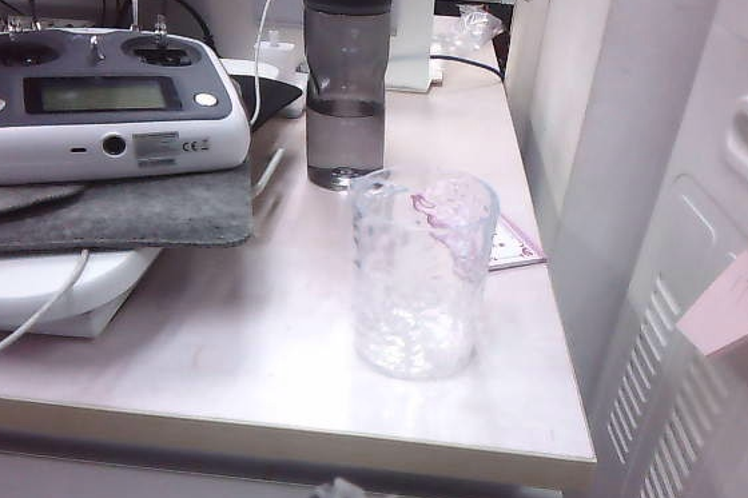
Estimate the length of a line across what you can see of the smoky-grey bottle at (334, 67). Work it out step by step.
True span ~ 6.5 cm
Edge pixels: (307, 65), (385, 71)
Apparent span = sqrt((385 - 307)**2 + (71 - 65)**2) = 78 px
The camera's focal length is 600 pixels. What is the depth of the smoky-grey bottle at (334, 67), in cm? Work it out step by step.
Depth = focal length * true span / apparent span = 600 * 6.5 / 78 = 50.0 cm
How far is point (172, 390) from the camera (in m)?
0.323
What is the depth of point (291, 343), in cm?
36.0
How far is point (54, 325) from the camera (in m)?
0.341
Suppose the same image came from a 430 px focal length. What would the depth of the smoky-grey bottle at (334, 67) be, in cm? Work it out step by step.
Depth = focal length * true span / apparent span = 430 * 6.5 / 78 = 35.8 cm
